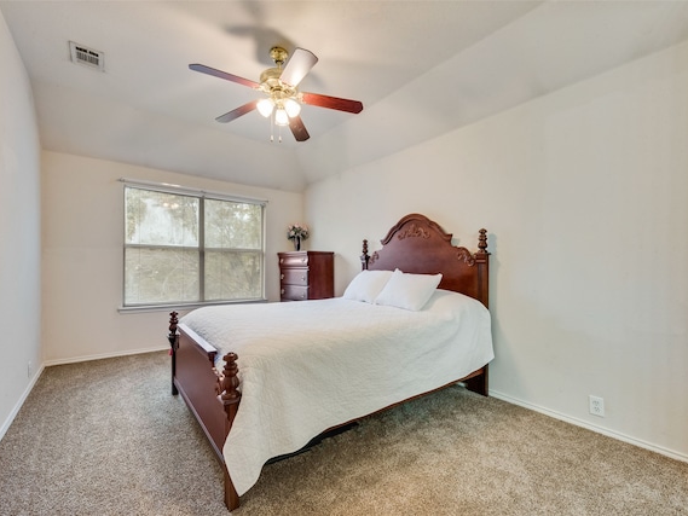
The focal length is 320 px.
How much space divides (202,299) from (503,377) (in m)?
3.90

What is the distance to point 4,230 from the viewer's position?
7.15 ft

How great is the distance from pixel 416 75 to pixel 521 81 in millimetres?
841

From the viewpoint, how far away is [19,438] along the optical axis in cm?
205

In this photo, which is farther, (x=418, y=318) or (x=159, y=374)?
(x=159, y=374)

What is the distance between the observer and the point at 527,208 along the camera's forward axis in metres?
2.61

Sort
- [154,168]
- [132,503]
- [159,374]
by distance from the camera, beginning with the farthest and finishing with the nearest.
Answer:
[154,168] > [159,374] > [132,503]

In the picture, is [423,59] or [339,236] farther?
[339,236]

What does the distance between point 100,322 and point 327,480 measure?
355 cm

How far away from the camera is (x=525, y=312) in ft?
8.62

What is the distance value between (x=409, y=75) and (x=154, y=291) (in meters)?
3.99

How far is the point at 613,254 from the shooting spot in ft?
7.11

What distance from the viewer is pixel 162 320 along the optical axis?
417 cm

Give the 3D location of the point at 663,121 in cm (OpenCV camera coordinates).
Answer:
(199, -85, 197)

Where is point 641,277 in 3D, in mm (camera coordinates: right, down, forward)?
(1928, 126, 2054)

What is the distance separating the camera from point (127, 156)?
3.89m

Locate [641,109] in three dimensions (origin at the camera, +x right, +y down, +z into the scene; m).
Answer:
(1.93, -0.97, 2.06)

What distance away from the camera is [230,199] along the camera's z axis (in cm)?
477

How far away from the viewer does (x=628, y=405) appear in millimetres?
2103

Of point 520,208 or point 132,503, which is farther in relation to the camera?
point 520,208

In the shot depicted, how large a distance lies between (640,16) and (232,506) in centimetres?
347

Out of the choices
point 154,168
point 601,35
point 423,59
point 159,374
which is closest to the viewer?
point 601,35

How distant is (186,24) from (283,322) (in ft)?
7.15
